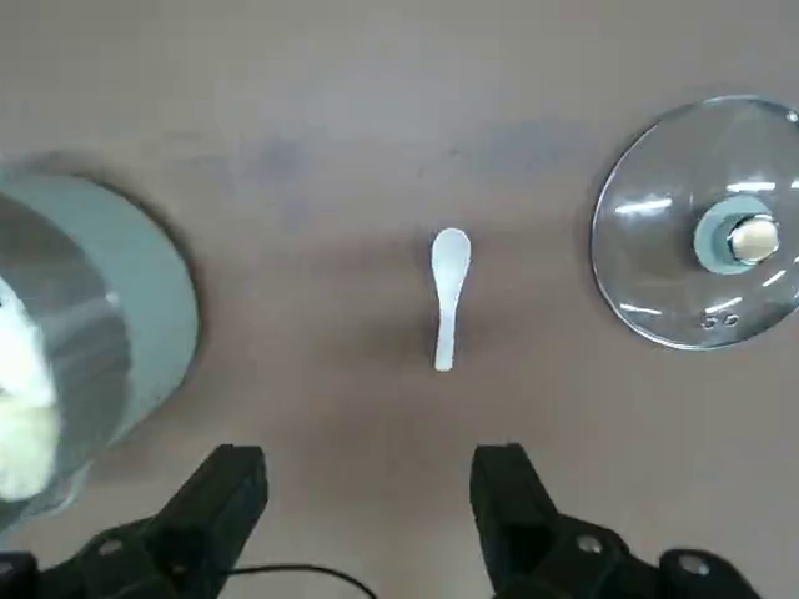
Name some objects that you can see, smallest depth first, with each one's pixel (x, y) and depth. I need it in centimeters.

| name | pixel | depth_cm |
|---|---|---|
| glass pot lid | [696, 226] | 43.3 |
| white spoon | [451, 248] | 45.2 |

